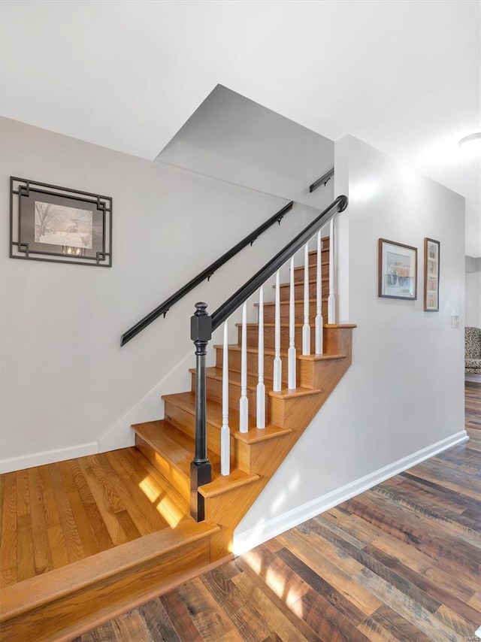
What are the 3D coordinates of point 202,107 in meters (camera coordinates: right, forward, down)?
(-0.32, 2.78, -1.80)

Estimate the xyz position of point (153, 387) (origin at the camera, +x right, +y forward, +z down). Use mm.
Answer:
(-709, 2693, 543)

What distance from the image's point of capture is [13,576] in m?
1.32

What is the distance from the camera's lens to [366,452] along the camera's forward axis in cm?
230

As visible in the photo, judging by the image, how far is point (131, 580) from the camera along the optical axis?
52.7 inches

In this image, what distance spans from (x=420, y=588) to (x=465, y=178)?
3007 mm

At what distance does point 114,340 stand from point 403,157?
2.63m

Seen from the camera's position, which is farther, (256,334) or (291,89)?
(256,334)

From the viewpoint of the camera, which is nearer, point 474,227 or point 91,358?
point 91,358

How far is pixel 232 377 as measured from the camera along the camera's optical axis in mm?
2383

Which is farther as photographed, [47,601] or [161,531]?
[161,531]

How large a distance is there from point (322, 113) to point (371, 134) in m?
0.43

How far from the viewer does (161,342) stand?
2732mm

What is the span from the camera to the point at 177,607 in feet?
4.34

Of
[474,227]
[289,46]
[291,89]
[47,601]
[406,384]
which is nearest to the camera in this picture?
[47,601]

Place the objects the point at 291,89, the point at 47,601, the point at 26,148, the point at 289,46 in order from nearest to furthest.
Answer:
the point at 47,601
the point at 289,46
the point at 291,89
the point at 26,148

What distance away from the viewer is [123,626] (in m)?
1.24

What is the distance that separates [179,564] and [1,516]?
998mm

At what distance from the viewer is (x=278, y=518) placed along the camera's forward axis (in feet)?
5.98

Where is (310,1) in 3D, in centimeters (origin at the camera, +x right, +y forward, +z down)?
(28, 131, -127)

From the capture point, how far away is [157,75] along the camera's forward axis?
67.9 inches

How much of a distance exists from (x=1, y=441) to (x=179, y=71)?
7.98 feet

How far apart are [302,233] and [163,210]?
4.24 ft
